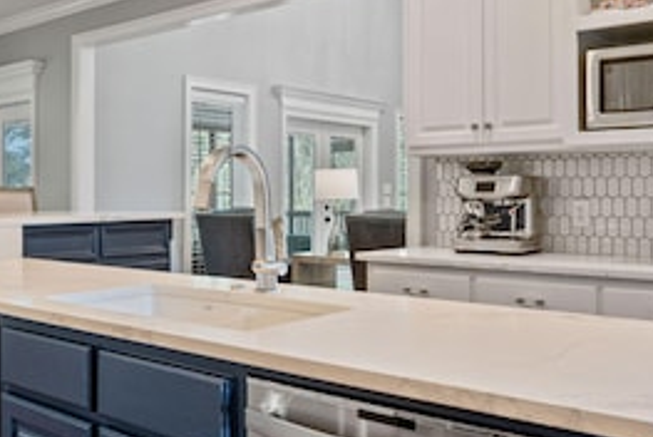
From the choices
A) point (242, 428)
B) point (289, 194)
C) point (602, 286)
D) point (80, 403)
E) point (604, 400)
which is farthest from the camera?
point (289, 194)

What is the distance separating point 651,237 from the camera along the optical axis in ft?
11.0

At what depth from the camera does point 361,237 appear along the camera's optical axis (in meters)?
5.26

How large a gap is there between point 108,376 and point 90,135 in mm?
4597

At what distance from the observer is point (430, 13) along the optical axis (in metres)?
3.55

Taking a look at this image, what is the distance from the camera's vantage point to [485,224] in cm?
350

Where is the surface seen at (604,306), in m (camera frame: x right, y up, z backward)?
(0.95, -0.30, -2.87)

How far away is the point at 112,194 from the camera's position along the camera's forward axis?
625 cm

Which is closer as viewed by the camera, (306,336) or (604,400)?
(604,400)

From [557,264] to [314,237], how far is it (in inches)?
214

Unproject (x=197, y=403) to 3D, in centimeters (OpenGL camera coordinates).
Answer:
(-25, -35, -154)

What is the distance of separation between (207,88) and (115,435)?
5.56 m

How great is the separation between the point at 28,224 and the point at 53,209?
94.7 inches

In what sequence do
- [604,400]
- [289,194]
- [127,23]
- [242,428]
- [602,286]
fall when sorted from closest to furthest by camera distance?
1. [604,400]
2. [242,428]
3. [602,286]
4. [127,23]
5. [289,194]

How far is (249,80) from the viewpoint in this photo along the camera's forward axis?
737cm

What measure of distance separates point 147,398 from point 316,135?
676cm

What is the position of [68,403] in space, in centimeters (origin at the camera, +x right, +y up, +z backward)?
(-59, -42, -181)

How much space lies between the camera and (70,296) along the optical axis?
213cm

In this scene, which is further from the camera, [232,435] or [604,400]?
[232,435]

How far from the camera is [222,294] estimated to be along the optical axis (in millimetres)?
2169

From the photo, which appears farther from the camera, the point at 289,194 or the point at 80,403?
the point at 289,194

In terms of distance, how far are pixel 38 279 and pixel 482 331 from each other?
1.48m

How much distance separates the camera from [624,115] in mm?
2985
